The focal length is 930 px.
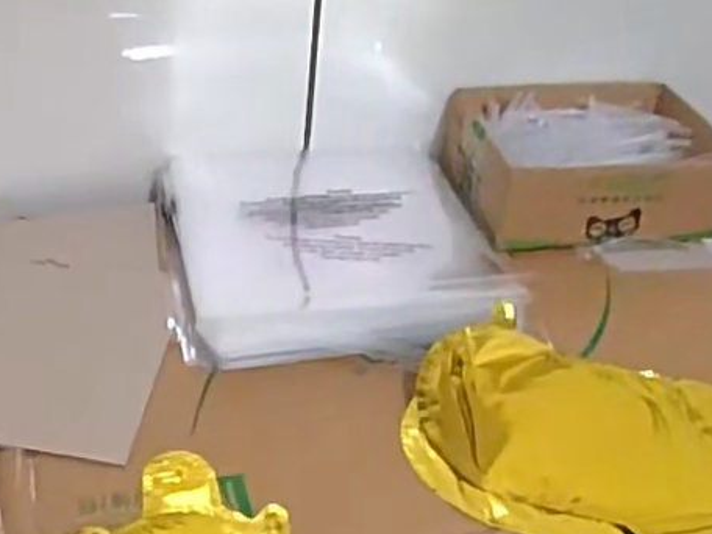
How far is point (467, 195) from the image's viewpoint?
73.6cm

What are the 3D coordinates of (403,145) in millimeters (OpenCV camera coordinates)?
(40, -104, 797)

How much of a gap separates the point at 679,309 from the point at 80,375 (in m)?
0.437

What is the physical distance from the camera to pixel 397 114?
0.785 m

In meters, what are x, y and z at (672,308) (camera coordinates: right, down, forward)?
(0.219, 0.028, 0.677)

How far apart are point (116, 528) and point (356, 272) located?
1.203 feet

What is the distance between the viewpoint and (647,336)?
2.182 ft

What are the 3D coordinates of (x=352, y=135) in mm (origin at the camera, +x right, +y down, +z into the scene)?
(-3, -110, 771)

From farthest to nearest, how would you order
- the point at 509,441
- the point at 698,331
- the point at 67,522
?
the point at 698,331
the point at 509,441
the point at 67,522

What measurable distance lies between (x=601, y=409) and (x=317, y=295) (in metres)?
0.288

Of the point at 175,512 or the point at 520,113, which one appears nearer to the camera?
the point at 175,512

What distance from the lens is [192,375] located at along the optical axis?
0.567 metres

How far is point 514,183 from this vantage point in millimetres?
682

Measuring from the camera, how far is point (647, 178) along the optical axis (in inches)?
26.67

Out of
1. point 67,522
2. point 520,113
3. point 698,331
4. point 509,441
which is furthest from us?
point 520,113

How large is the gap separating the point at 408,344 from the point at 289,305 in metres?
0.214

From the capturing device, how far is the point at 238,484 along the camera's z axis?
512 millimetres

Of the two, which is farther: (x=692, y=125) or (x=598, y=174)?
(x=692, y=125)

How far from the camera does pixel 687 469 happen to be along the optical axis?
53.1 centimetres

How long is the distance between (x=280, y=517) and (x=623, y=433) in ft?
0.667

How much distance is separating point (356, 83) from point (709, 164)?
269 mm

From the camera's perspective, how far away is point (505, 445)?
0.545 m

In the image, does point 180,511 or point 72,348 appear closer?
point 180,511
